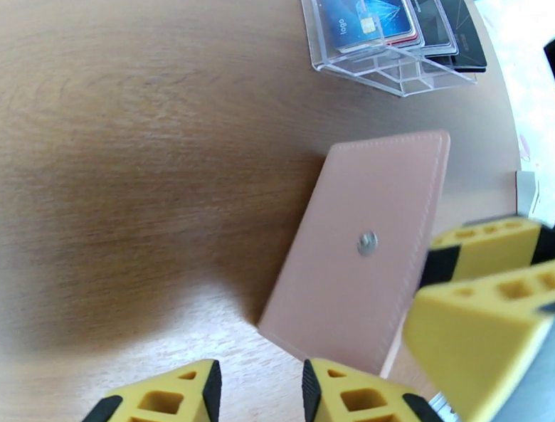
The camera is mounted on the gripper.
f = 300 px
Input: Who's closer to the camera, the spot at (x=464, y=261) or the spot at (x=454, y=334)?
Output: spot at (x=454, y=334)
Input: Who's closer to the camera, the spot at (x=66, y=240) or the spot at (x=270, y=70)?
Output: spot at (x=66, y=240)
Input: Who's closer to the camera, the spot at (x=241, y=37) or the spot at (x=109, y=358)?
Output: spot at (x=109, y=358)
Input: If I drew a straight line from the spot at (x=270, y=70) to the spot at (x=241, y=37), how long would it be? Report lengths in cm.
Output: 2.5
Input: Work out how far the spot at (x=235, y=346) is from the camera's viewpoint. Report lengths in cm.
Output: 14.0
